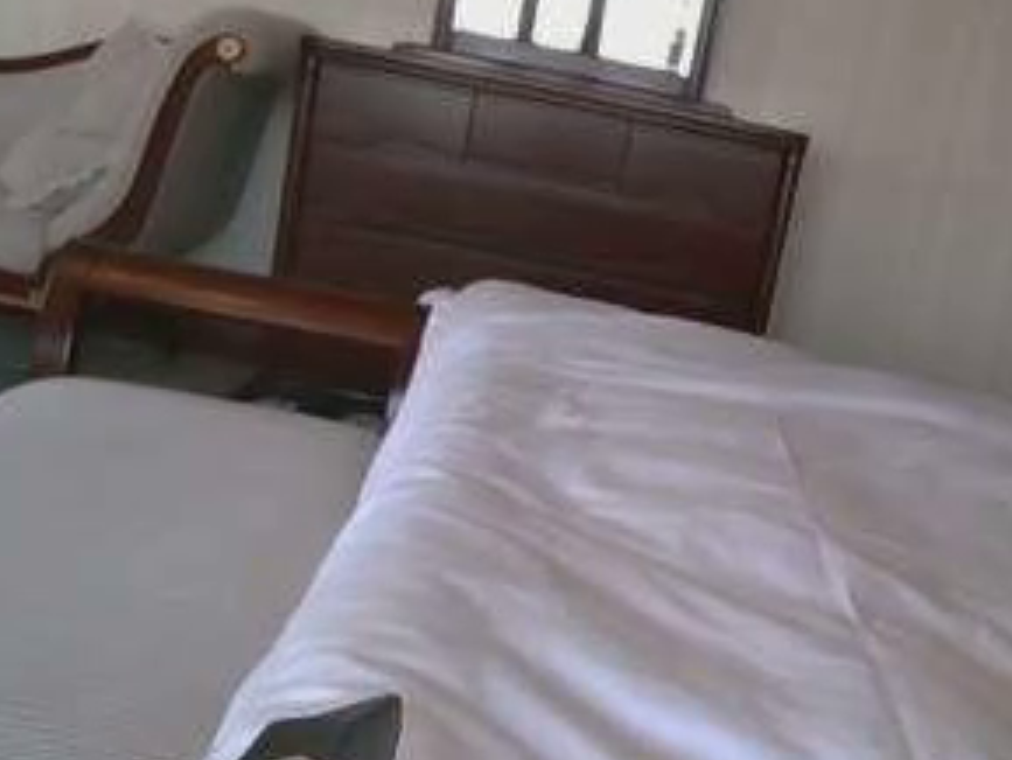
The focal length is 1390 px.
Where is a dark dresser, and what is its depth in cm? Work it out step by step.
Position in the image: (439, 169)
Opposite edges: (292, 154), (782, 235)
Size in pixels = √((782 − 292)² + (235 − 154)²) = 497 px
Actual size ≈ 112.0 cm
Depth = focal length × actual size ÷ size in pixels = 1390 × 112.0 ÷ 497 = 313.2 cm
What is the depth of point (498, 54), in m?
3.487
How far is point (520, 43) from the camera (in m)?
3.484
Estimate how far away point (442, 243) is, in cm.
313.3
